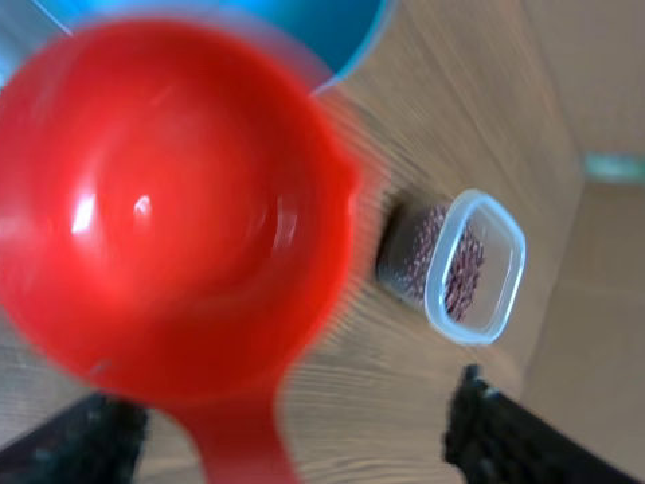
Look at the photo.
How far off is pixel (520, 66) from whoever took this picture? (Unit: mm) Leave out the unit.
539
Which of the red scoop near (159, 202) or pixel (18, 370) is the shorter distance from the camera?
red scoop near (159, 202)
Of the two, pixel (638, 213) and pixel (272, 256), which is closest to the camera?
pixel (272, 256)
